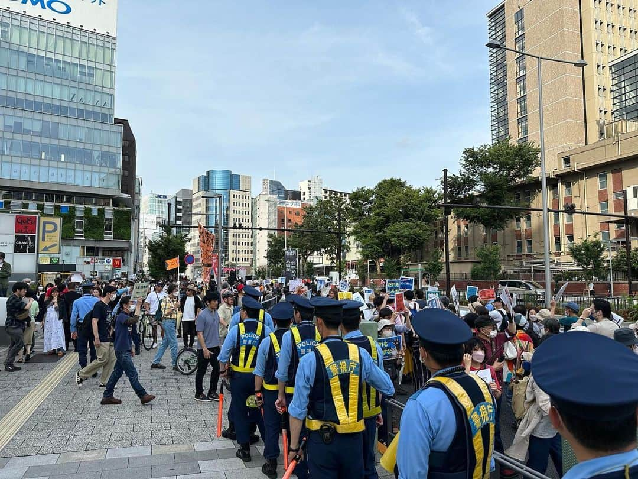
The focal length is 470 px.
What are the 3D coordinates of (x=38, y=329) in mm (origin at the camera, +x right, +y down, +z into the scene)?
(-11929, 3809, 19922)

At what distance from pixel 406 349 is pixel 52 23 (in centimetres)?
7709

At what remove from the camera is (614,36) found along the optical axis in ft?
189

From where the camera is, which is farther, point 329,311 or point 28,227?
point 28,227

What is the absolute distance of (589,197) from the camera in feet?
153

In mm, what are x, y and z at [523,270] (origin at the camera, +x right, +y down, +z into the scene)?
(20806, 3161, 47719)

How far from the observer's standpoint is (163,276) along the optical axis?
63625 mm

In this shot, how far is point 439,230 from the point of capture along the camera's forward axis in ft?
216

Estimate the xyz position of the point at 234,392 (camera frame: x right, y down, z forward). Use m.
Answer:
(-1.03, 1.88, 5.73)

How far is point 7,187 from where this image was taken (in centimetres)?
6378

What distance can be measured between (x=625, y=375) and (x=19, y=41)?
264 feet

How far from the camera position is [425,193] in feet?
186

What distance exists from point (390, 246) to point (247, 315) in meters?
52.9

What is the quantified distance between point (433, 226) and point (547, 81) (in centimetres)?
2262

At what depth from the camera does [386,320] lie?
8.79 metres

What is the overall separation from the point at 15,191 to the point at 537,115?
229ft

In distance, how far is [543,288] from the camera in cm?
3503

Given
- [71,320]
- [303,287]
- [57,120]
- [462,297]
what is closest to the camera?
[71,320]

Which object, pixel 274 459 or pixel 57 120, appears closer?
pixel 274 459

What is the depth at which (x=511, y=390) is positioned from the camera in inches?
326

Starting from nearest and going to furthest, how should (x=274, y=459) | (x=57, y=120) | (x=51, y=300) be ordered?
(x=274, y=459), (x=51, y=300), (x=57, y=120)

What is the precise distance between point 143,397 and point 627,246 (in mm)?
29832

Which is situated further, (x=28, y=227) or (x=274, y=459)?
(x=28, y=227)
